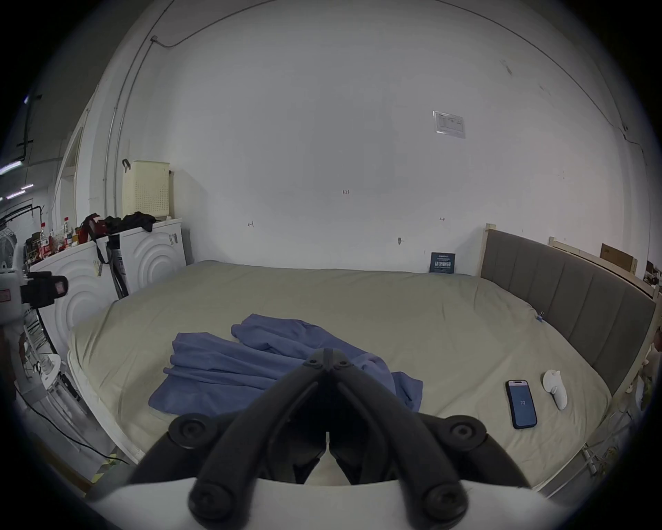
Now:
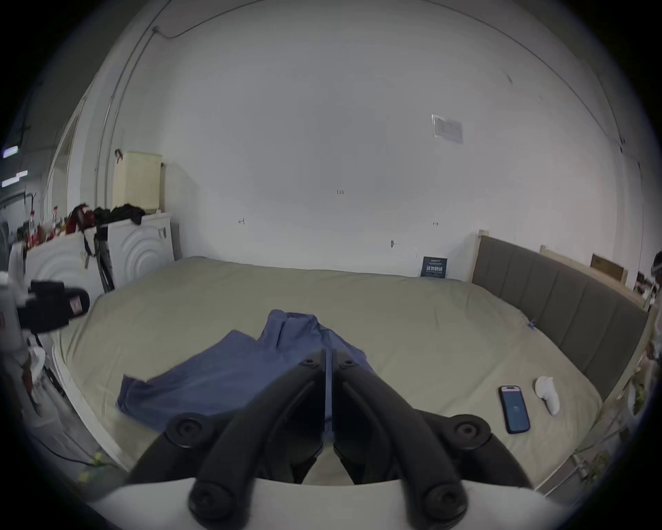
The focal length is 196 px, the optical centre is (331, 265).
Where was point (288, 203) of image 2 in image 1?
[295, 205]
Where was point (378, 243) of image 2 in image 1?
[386, 241]
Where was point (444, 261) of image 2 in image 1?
[452, 256]
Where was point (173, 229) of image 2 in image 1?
[184, 235]
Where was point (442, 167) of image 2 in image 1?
[446, 162]
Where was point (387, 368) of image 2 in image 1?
[393, 362]
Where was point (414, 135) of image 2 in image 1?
[416, 131]
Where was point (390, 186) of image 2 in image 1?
[394, 184]
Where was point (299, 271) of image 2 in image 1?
[308, 270]
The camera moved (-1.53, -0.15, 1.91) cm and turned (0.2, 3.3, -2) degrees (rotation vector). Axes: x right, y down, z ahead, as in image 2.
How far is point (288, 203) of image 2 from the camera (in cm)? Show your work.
Same point in image 1: (295, 205)
Lens distortion: small
Without the rotation = (295, 205) rotated by (-0.2, -3.3, 2) degrees = (285, 204)
Parallax in x = 285 - 288 = -3 px, too small to triangulate
Depth ≈ 113.7 cm
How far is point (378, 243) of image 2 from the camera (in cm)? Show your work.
Same point in image 1: (386, 241)
Lens distortion: small
Without the rotation = (386, 241) rotated by (-0.2, -3.3, 2) degrees = (375, 244)
Parallax in x = 375 - 378 = -3 px, too small to triangulate
Depth ≈ 116.0 cm
